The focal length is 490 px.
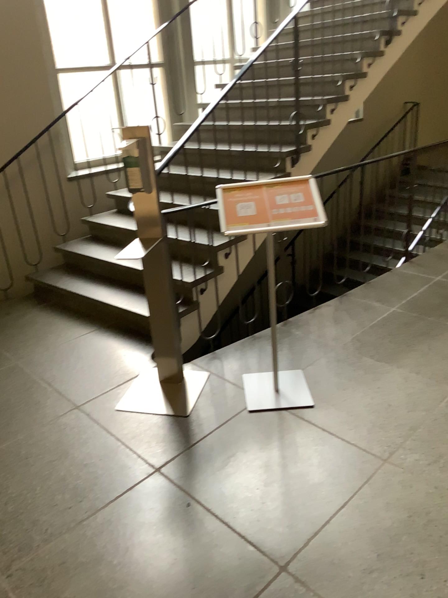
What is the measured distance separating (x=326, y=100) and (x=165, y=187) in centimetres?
161

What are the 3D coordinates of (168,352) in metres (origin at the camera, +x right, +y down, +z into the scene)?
(-0.29, 0.32, 2.61)

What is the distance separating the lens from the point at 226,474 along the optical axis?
6.75 ft

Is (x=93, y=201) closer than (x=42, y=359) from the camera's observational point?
No

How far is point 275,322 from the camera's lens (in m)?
3.26

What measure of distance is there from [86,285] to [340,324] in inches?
76.5

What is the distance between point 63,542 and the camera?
5.91 feet

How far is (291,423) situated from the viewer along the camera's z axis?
2.35 metres

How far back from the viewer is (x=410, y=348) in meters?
2.88

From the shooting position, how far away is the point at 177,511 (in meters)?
1.89

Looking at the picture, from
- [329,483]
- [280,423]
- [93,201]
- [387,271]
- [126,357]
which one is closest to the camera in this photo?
[329,483]

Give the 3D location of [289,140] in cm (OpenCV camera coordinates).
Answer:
(53, -121, 394)

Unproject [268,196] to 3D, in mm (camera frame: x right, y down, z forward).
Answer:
(203, -430, 2213)

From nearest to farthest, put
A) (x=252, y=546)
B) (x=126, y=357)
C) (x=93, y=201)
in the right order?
(x=252, y=546), (x=126, y=357), (x=93, y=201)

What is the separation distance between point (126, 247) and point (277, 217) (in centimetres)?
203

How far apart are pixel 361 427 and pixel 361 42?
3.46m

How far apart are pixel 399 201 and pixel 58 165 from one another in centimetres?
292

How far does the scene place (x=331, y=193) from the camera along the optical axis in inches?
134

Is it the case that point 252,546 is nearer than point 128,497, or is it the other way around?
point 252,546

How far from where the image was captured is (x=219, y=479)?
80.1 inches

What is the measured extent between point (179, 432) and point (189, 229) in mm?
1823

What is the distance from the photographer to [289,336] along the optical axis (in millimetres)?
3123
